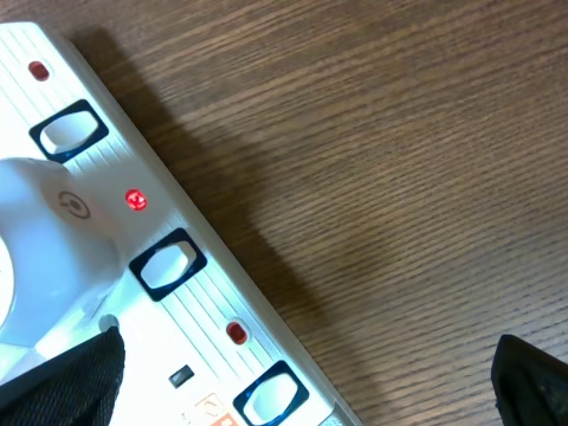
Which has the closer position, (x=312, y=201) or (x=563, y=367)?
(x=563, y=367)

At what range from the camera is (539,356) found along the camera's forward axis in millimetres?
76

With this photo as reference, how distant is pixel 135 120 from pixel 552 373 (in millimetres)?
147

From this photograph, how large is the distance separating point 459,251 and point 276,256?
0.065m

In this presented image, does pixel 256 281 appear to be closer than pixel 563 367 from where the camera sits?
No

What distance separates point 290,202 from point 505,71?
8.7cm

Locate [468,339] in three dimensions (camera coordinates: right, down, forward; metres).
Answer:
(0.065, 0.045, 0.131)

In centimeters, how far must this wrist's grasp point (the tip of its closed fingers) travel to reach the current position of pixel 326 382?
4.7

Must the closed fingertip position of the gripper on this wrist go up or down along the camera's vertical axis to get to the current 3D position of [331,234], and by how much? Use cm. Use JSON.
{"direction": "up", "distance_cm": 2.7}

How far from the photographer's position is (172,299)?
12.4 centimetres

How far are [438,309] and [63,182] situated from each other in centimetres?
12.4

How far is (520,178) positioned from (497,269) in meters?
0.032

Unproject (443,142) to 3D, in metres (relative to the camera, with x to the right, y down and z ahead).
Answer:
(0.055, -0.024, 0.130)

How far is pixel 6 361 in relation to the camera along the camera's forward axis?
0.099 metres

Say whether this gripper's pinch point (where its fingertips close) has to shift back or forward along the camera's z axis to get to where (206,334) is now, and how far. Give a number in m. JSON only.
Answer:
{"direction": "forward", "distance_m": 0.029}

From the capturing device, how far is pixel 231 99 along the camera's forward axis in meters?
0.141

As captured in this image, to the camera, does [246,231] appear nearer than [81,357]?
No

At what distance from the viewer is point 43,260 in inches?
3.71

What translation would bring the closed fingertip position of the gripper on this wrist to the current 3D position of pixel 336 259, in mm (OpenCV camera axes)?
(13, -18, 43)

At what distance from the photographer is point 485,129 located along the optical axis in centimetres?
12.7

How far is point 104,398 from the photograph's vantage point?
0.089 metres

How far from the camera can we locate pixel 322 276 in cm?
13.8

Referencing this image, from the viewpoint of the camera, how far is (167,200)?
12.8cm

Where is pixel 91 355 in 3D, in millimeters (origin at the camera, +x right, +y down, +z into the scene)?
(-41, 30, 84)

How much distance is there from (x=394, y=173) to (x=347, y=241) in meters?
0.029
